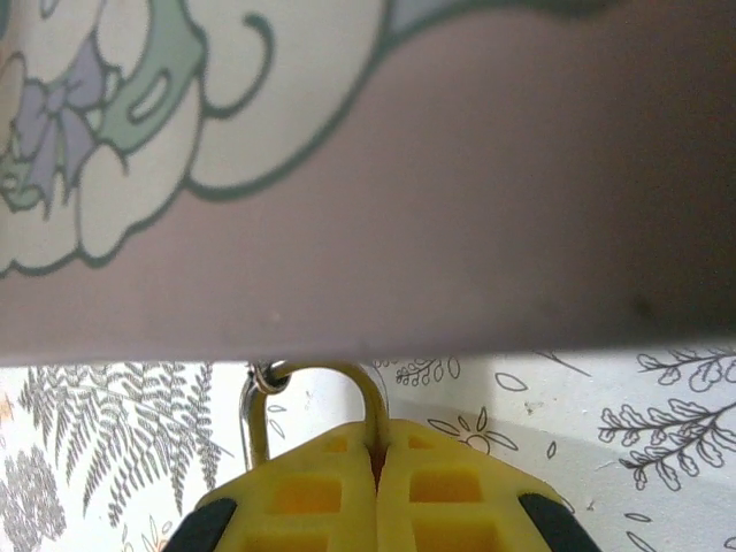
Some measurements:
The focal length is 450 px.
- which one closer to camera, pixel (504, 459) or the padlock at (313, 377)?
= pixel (504, 459)
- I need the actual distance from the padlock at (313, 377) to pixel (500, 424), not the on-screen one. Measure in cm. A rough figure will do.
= 5
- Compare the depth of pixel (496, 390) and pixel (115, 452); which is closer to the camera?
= pixel (496, 390)
